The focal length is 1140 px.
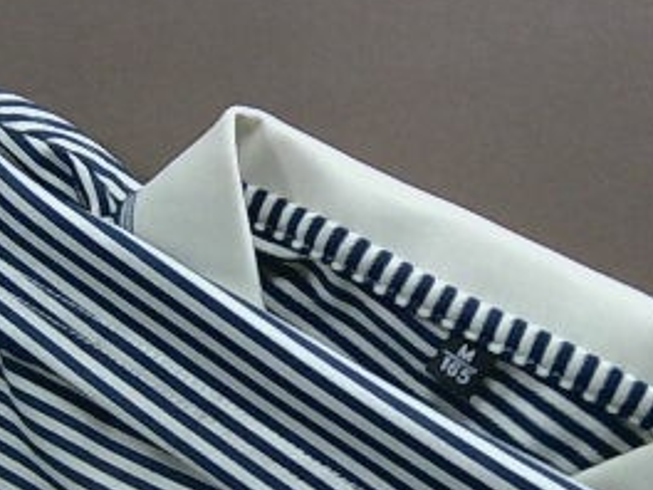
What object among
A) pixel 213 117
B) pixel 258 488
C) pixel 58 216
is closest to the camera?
pixel 258 488

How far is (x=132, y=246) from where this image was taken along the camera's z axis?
11.65 inches

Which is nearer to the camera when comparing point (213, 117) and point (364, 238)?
point (364, 238)

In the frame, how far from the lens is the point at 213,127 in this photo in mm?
295

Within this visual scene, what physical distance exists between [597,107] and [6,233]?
16.0cm

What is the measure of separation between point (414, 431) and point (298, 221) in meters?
0.072

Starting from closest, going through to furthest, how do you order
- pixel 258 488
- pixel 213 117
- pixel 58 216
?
pixel 258 488 → pixel 58 216 → pixel 213 117

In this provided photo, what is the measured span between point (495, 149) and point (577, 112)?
23 millimetres

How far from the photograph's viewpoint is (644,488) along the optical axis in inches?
10.58

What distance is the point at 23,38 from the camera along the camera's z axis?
1.111ft

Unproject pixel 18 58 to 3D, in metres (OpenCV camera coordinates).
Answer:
(-0.089, -0.053, 0.338)

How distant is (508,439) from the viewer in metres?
0.293

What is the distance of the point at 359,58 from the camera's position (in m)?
0.325

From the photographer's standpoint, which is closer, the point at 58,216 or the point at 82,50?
the point at 58,216

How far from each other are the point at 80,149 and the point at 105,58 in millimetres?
34

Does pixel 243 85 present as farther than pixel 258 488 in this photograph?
Yes

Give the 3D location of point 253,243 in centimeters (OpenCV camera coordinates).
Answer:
(-2.0, 0.0, 31.2)

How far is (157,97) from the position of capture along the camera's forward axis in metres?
0.329

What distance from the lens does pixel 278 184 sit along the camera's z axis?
0.321 metres

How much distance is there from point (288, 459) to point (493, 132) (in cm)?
10.5

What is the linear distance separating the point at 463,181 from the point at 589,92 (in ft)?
0.133

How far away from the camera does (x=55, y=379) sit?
0.980 feet

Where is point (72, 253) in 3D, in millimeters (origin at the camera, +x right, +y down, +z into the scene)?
(-66, 2, 298)
